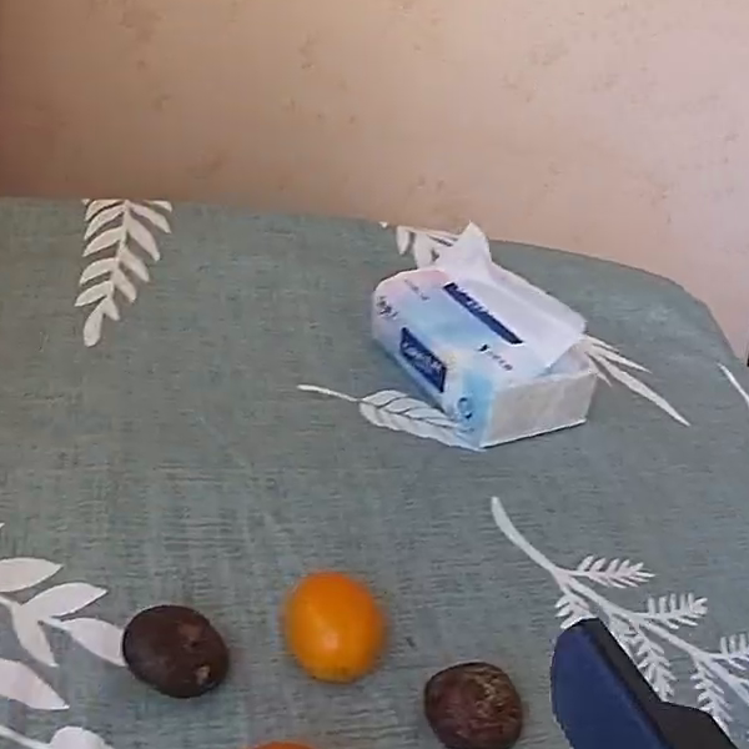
<question>How wide is the dark round fruit near 176,649, for grasping purposes?</question>
<answer>4.1 centimetres</answer>
<question>Need depth of the tissue pack from the camera.</question>
<answer>44.0 centimetres</answer>
